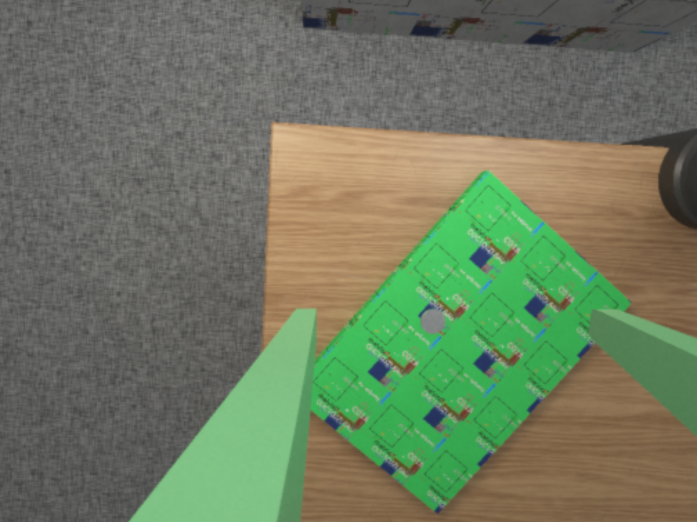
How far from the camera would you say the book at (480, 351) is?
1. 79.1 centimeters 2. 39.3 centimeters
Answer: 2
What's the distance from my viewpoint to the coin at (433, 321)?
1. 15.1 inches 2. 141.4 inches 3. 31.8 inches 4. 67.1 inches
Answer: 1
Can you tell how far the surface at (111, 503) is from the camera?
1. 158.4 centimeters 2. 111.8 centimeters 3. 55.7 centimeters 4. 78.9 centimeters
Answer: 2
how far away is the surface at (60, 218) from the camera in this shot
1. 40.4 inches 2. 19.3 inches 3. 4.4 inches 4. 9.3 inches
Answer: 1
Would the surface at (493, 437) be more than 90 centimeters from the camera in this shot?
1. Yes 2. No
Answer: 2
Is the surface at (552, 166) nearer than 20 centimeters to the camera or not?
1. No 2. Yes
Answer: 1
